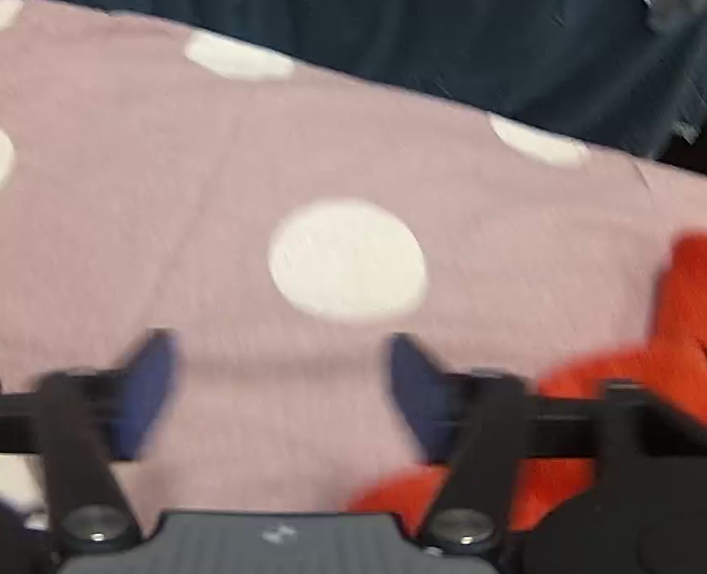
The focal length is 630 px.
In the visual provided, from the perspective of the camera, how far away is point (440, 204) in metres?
0.274

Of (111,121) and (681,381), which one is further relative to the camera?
(111,121)

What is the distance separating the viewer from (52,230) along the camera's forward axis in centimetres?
23.2

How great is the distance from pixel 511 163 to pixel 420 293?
0.093 metres

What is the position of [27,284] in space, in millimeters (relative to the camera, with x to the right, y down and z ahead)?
(-124, 2, 218)

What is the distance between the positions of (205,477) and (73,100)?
0.608 feet

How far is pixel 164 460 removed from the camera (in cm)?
19.6

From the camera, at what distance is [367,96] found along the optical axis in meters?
0.307

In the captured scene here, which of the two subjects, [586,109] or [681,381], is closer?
[681,381]

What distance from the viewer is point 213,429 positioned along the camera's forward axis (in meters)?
0.207

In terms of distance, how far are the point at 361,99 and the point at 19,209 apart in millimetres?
173

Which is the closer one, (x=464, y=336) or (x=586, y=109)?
(x=464, y=336)

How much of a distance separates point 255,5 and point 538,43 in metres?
0.371

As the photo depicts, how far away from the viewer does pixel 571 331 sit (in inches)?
9.43

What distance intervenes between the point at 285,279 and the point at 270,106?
95 millimetres

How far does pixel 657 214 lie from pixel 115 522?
295 mm

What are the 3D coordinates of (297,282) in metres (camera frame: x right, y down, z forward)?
(-0.022, -0.002, 0.244)

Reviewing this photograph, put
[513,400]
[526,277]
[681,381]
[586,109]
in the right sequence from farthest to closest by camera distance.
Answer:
1. [586,109]
2. [526,277]
3. [681,381]
4. [513,400]

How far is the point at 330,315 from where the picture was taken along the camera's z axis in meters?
0.239

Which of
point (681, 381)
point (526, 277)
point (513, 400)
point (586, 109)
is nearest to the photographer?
point (513, 400)

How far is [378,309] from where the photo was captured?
0.798 feet

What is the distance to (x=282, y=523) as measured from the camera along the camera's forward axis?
0.064 m

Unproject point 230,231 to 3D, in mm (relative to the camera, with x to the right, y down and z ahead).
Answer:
(-50, -22, 251)
